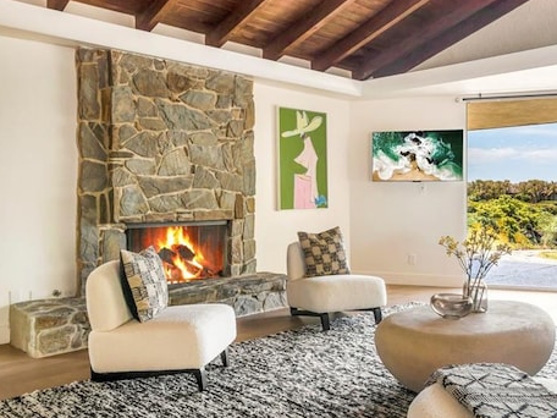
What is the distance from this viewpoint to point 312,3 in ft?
17.0

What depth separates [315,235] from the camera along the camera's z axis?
4960 millimetres

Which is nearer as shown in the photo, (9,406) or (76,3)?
(9,406)

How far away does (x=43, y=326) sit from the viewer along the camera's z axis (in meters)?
3.82

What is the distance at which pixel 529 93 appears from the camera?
655cm

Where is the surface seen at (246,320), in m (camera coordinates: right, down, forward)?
(-0.30, 1.04, 4.91)

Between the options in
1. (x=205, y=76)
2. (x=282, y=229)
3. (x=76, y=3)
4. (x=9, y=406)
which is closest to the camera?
(x=9, y=406)

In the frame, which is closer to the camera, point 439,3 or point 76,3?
point 76,3

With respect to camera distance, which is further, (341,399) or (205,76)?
(205,76)

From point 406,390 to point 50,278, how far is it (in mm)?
3048

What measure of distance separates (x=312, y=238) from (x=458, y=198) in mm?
2940

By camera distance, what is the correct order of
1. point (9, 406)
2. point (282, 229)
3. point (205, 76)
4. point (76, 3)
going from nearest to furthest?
point (9, 406), point (76, 3), point (205, 76), point (282, 229)

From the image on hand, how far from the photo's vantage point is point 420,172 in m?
6.94

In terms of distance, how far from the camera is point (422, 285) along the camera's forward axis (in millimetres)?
6961

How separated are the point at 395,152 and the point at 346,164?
2.35 feet

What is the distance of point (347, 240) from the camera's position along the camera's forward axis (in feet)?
24.3

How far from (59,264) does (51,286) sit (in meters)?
0.19

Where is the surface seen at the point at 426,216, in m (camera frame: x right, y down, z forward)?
(1.98, 0.10, 7.07)

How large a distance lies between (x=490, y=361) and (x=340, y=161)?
4.70 metres

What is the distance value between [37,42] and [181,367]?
299cm

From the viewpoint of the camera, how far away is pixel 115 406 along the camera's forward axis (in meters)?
2.89

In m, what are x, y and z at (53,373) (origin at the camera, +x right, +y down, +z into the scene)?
(-1.49, 1.08, 3.47)

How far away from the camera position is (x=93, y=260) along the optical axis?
15.0 ft
